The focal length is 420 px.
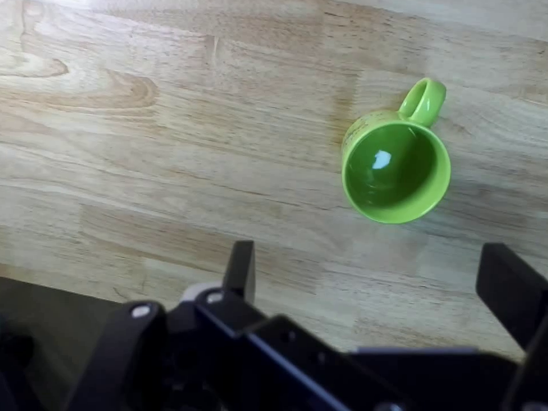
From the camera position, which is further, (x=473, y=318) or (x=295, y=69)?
(x=473, y=318)

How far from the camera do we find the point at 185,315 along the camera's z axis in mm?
115

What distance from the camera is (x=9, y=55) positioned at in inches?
17.45

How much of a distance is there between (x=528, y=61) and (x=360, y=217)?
215 millimetres

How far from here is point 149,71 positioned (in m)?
0.429

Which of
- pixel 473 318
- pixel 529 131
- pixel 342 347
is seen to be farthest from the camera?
pixel 342 347

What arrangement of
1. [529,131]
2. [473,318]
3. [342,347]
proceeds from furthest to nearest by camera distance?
[342,347]
[473,318]
[529,131]

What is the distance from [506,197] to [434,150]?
130mm

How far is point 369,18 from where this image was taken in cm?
38.6

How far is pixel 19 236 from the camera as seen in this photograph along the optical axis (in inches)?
20.22

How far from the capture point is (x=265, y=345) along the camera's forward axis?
3.47 inches

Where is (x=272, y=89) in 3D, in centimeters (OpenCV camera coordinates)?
(-0.1, -11.5, 41.8)

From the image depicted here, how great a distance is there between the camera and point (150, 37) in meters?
0.418

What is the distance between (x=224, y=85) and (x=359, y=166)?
15.9 cm

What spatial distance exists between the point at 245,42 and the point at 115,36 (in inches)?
5.17

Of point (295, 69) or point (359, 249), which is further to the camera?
point (359, 249)

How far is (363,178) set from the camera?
0.426 m

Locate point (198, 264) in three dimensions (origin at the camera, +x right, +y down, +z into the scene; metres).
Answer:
(-0.088, 0.069, 0.494)

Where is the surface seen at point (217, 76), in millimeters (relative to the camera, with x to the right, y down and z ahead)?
(-56, -128, 421)

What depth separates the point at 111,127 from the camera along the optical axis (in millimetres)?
453

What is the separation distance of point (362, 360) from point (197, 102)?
37.9 cm

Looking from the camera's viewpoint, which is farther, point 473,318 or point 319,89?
point 473,318

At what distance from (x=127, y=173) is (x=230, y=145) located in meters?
0.122
